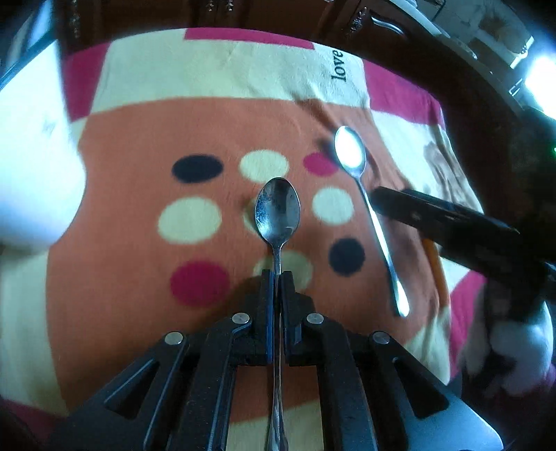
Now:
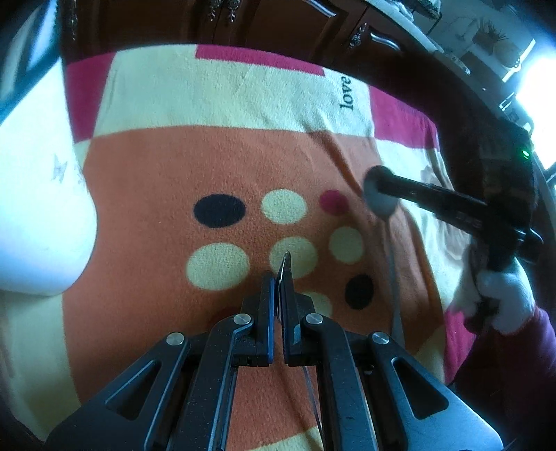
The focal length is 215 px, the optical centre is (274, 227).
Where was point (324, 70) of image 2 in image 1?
[314, 44]
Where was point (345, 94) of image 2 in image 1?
[336, 66]
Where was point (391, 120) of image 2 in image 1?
[389, 94]
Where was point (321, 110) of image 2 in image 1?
[311, 80]
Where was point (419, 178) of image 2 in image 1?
[422, 152]
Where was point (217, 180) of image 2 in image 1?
[198, 142]
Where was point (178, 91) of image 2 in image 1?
[168, 69]
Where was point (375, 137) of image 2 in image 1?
[371, 108]
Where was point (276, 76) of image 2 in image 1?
[263, 51]
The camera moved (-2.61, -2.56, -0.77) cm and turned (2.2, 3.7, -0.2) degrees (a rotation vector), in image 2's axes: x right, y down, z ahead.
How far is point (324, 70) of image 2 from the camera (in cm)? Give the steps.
Same point in image 1: (314, 44)
Lens distortion: too large to triangulate
Estimated depth ≈ 22.2 cm
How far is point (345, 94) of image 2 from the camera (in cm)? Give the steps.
Same point in image 1: (336, 66)
Lens distortion: too large to triangulate
Estimated depth ≈ 23.7 cm
